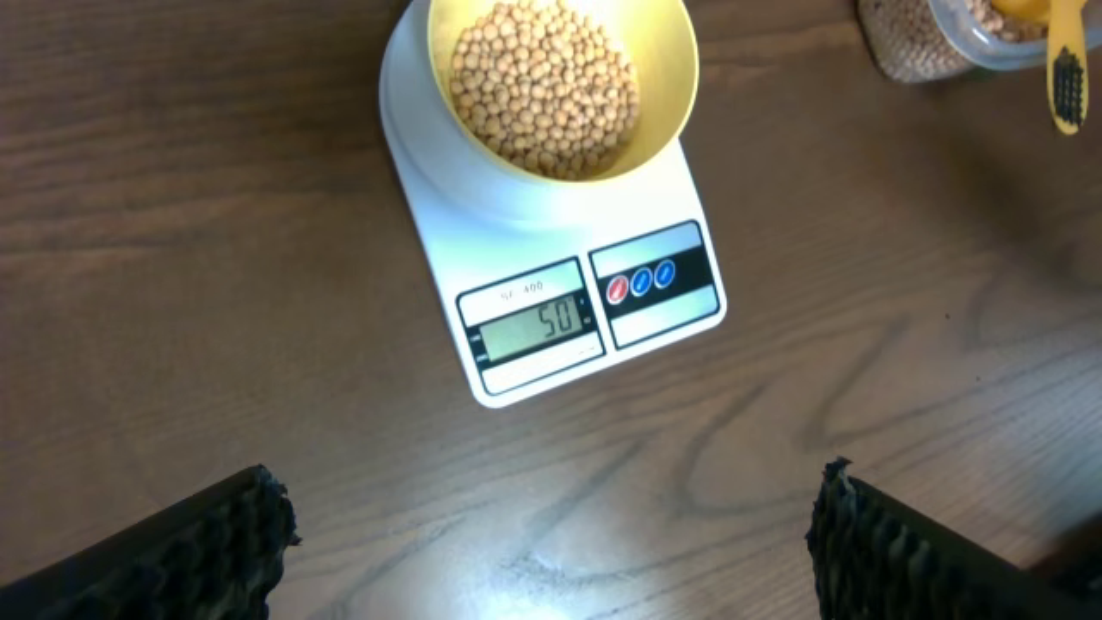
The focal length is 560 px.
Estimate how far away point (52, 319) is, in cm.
25.7
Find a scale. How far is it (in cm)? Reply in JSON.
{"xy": [575, 269], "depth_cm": 29.4}
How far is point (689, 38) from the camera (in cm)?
25.0
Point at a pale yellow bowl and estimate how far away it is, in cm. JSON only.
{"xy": [663, 92], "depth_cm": 26.7}
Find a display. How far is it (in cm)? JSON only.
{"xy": [548, 321], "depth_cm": 29.2}
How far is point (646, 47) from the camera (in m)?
0.273
